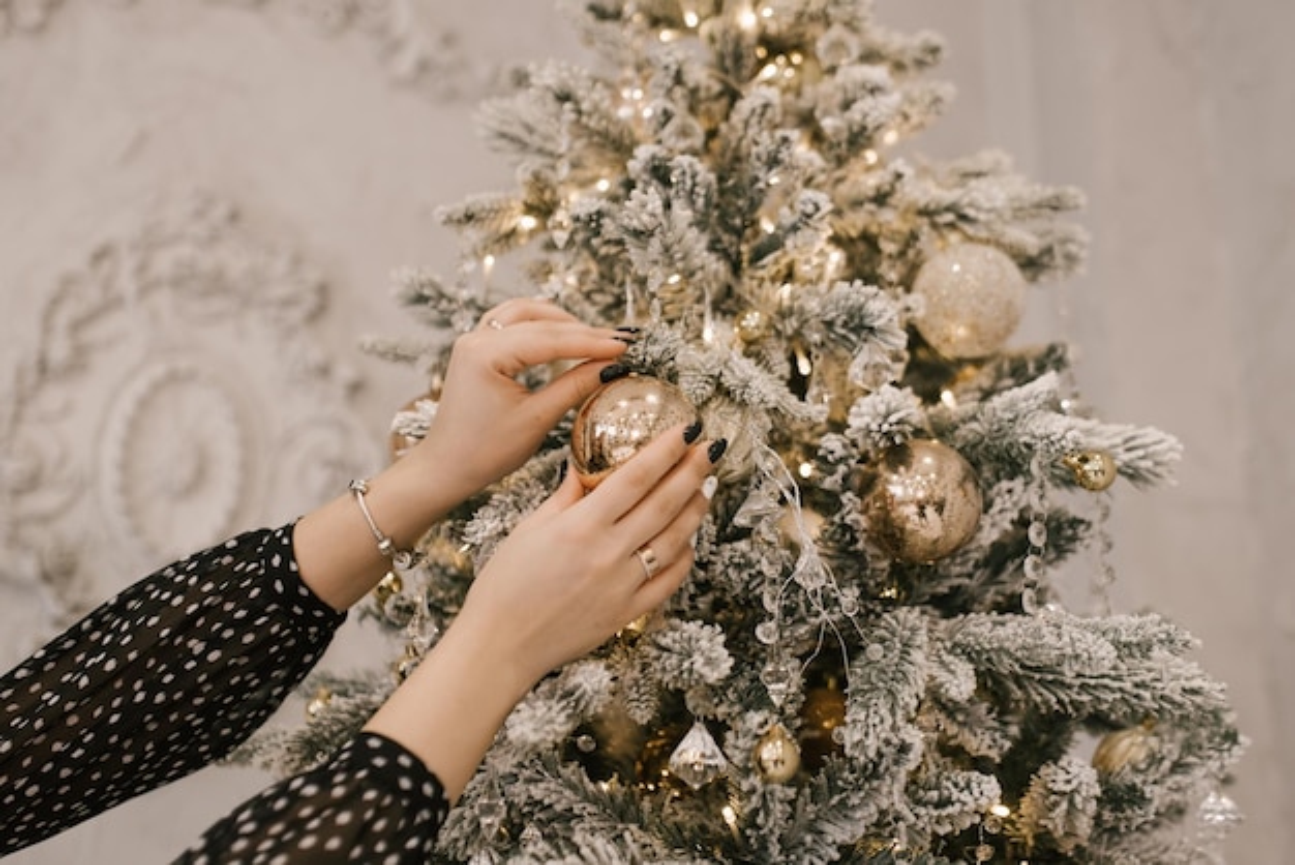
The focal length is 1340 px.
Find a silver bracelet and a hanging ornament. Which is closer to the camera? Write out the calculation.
Silver bracelet: at (377, 530), depth ≈ 85.2 cm
Hanging ornament: at (919, 499), depth ≈ 77.4 cm
Comparison: 77.4 < 85.2
Answer: hanging ornament
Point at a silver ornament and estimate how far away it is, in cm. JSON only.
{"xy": [969, 301], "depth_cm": 91.9}
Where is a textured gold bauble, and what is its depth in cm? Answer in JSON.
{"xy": [623, 423], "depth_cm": 73.1}
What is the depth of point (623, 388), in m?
0.75
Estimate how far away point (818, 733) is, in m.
0.83
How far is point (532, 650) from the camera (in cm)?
68.7
